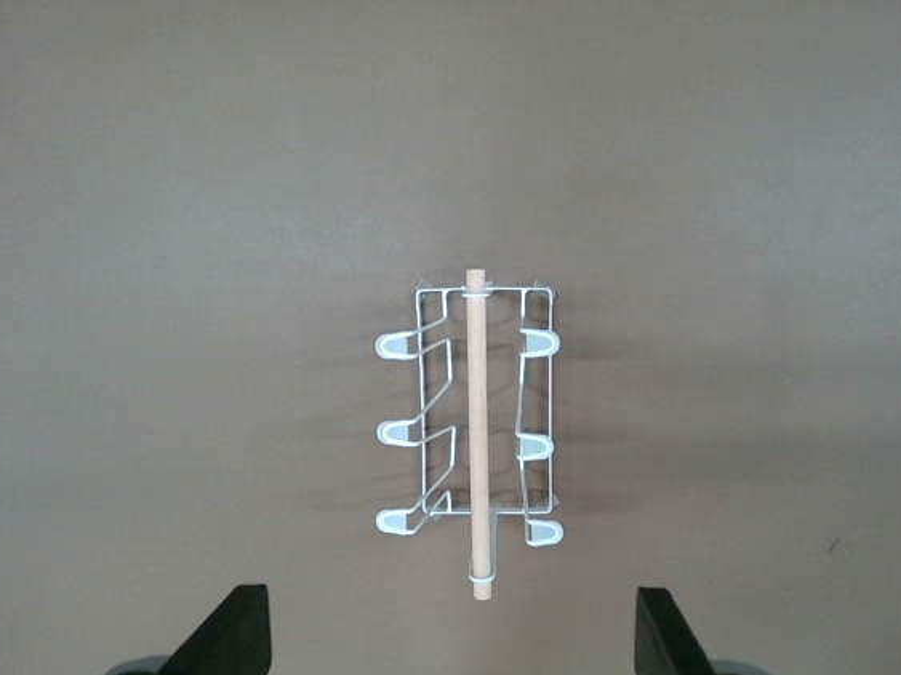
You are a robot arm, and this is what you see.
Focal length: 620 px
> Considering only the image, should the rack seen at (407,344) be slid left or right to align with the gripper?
right
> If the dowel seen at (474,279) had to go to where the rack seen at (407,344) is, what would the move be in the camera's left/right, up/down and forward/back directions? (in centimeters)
5.2 cm left, 4.4 cm down, 3.2 cm forward
